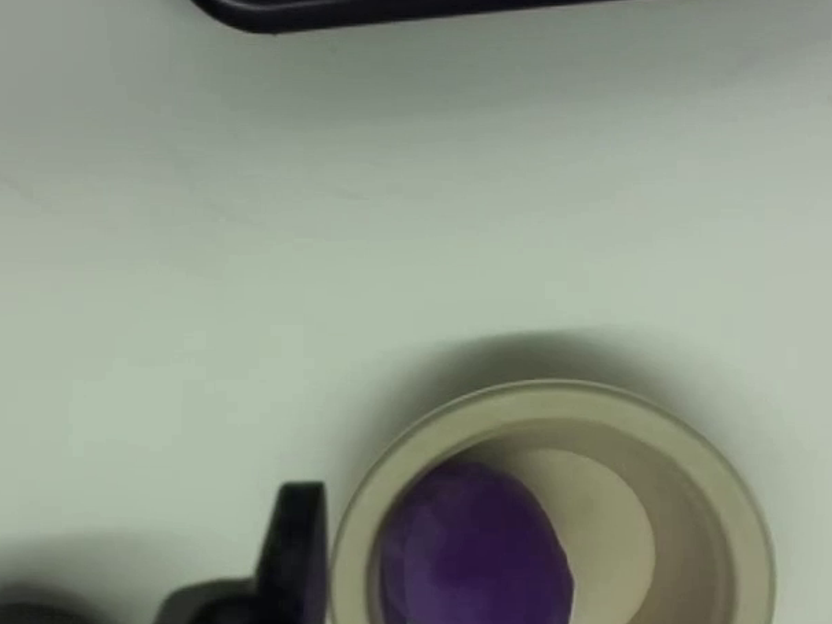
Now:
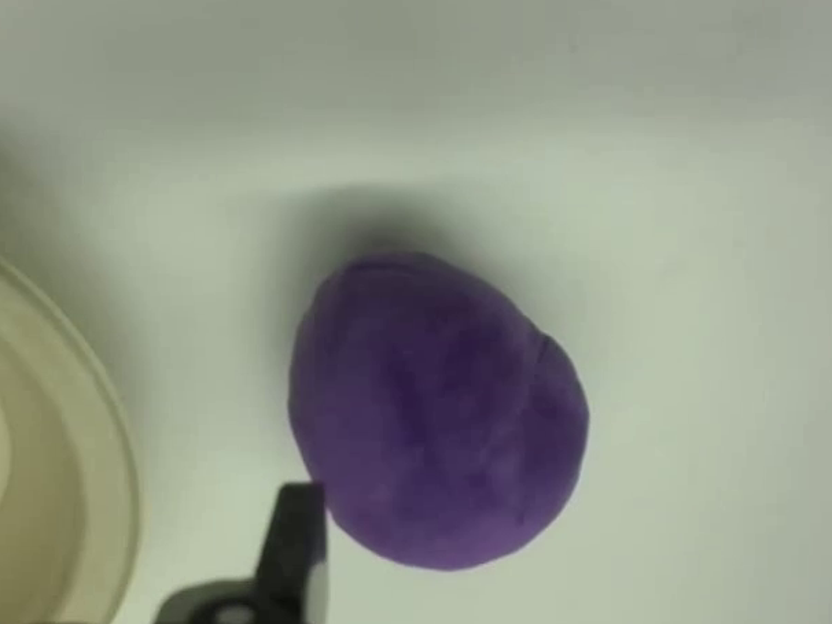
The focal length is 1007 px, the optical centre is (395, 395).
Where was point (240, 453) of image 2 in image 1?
[796, 560]
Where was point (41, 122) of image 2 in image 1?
[686, 336]
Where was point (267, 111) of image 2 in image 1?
out of view
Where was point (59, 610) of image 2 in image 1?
out of view
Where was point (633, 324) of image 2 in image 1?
out of view
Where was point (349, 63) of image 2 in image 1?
out of view
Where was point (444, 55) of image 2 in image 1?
out of view
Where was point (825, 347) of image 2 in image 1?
out of view
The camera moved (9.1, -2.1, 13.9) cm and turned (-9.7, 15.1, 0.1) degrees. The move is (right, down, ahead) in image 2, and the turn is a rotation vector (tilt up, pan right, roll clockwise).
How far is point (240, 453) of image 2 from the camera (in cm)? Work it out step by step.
Same point in image 1: (796, 560)
Lens distortion: small
With the camera's turn undone = (796, 560) rotated by (9.7, -15.1, -0.1) degrees = (508, 382)
Shift in x = 508 − 240 = 268 px
Pixels from centre = 508 − 395 = 113 px
Depth = (focal length × move right − pixels from centre × move ahead) ÷ shift = (1007 × 9.1 − 113 × 13.9) ÷ 268 = (9163.7 − 1570.7) ÷ 268 = 7593 ÷ 268 = 28.3 cm
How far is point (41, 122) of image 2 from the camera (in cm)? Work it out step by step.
Same point in image 1: (686, 336)
Lens distortion: small
With the camera's turn undone = (686, 336) rotated by (9.7, -15.1, -0.1) degrees = (416, 166)
Shift in x = 416 − 41 = 375 px
Pixels from centre = 416 − 395 = 21 px
Depth = (focal length × move right − pixels from centre × move ahead) ÷ shift = (1007 × 9.1 − 21 × 13.9) ÷ 375 = (9163.7 − 291.9) ÷ 375 = 8871.8 ÷ 375 = 23.7 cm
